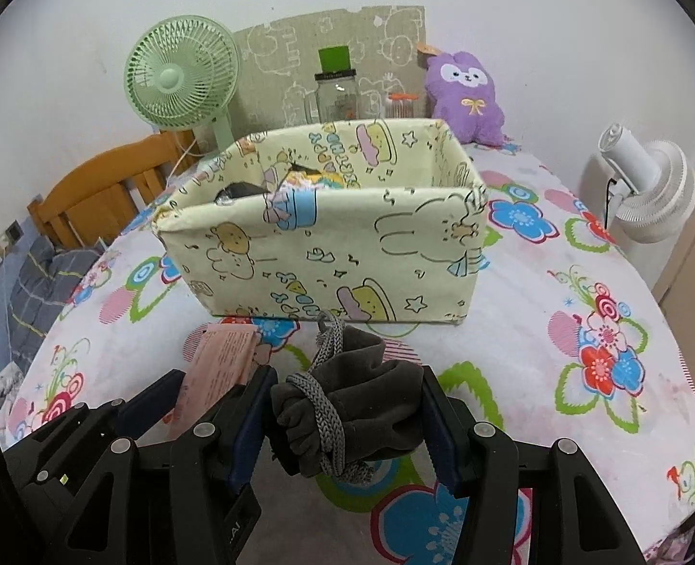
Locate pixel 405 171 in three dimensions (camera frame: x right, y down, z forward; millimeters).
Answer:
(53, -102, 257)

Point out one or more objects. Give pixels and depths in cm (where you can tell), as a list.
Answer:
- dark grey drawstring pouch (360,410): 9.0 cm
- white fan (648,189)
- purple plush (465,97): 41.1 cm
- box (327,256): 15.8 cm
- floral cloth (562,304): 18.4 cm
- pink packet (216,367): 15.1 cm

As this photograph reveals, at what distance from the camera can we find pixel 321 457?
0.271ft

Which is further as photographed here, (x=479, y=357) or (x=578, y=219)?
(x=578, y=219)

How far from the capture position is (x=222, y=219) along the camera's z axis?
0.471ft

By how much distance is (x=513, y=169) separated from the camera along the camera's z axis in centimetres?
36.5

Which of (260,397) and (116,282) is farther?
(116,282)

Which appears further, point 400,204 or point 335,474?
point 400,204

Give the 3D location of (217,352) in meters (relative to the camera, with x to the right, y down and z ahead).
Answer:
(-0.076, 0.040, 0.158)

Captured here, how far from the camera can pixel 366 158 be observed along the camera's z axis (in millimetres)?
256

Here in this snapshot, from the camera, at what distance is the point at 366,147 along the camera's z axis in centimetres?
24.9

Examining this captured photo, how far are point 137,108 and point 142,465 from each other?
1.851 feet

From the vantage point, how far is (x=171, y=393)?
135 millimetres

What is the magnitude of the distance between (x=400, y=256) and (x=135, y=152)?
79.9 centimetres

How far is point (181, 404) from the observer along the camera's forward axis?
13.2 centimetres

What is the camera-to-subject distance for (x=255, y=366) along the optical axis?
184mm

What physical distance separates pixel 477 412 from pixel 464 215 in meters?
0.11

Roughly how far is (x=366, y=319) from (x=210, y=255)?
0.351ft
